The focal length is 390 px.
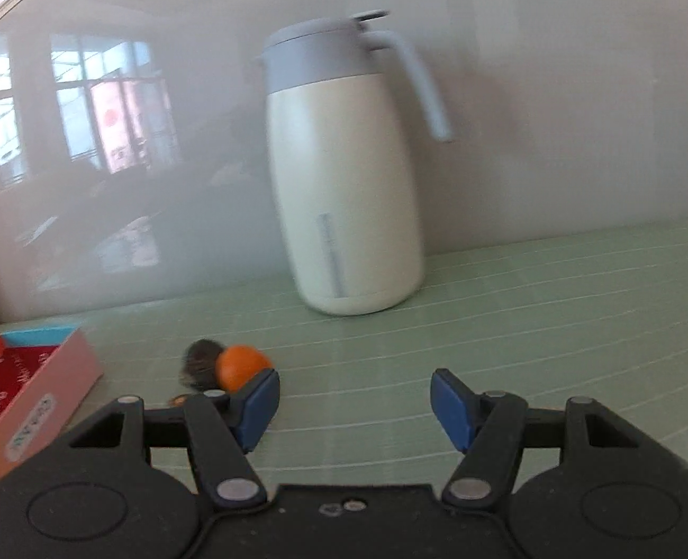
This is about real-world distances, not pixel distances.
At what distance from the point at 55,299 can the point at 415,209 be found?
633 mm

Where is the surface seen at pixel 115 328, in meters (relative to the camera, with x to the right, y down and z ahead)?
(-0.301, 0.064, 0.455)

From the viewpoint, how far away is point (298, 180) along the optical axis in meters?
0.34

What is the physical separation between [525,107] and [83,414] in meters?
0.58

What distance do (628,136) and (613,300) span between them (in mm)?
260

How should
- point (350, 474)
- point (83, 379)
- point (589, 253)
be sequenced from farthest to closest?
point (589, 253) > point (83, 379) > point (350, 474)

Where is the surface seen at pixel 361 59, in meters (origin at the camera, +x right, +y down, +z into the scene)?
(0.014, -0.189, 0.303)

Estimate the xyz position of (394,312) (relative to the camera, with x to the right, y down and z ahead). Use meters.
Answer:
(0.048, 0.032, 0.375)

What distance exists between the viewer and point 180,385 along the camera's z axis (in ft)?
1.08

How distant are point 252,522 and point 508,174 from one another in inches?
18.76

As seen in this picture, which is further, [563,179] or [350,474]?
[563,179]

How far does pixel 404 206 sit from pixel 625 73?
36.9cm

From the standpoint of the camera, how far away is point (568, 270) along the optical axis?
14.66 inches

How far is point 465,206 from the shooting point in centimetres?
46.4

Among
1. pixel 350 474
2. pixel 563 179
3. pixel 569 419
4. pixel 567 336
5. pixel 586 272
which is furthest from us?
pixel 563 179

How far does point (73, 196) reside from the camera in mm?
494

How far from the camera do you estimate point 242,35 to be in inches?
15.54

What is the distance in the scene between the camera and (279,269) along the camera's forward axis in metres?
0.52

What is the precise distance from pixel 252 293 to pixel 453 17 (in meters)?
0.41

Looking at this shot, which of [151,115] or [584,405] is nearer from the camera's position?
[584,405]

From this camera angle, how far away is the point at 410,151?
0.44 metres

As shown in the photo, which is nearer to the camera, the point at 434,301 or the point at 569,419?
the point at 569,419

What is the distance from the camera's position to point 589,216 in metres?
0.45
